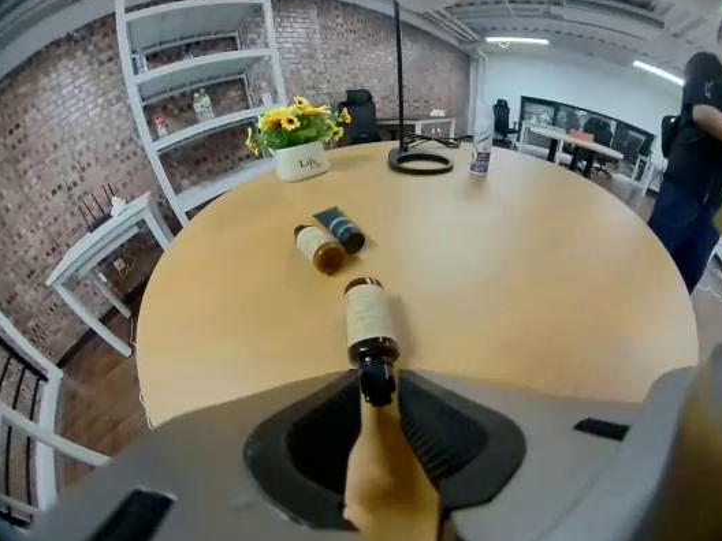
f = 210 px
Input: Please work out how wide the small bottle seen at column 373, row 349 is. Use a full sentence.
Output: For the small bottle seen at column 373, row 349, the width is 29 mm.
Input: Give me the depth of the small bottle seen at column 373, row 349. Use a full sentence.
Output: The camera is separated from the small bottle seen at column 373, row 349 by 116 mm.
